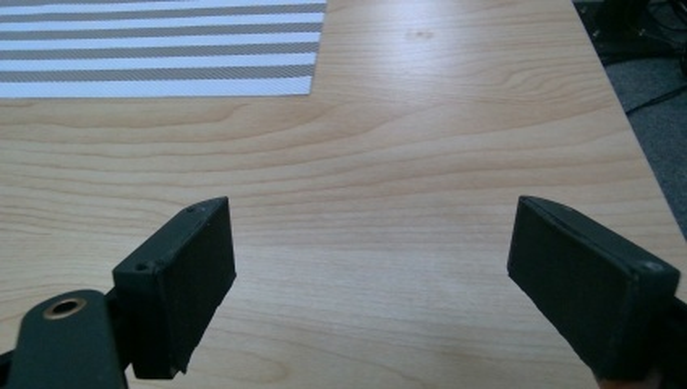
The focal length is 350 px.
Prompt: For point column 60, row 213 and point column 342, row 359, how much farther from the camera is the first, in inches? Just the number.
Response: 1.8

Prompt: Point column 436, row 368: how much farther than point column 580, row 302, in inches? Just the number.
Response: 2.0

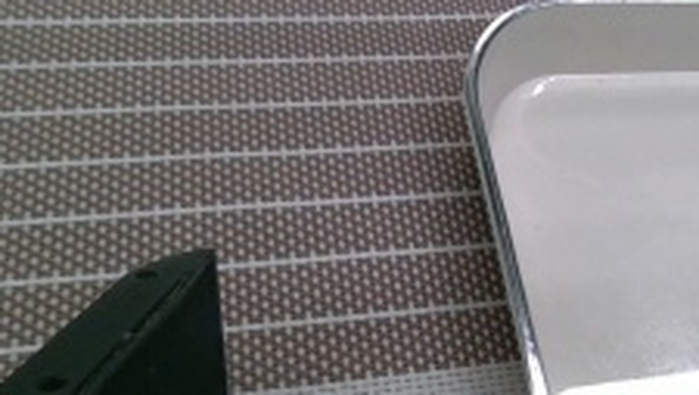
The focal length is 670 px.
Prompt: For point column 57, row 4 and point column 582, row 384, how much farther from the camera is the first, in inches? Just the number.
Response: 1.6

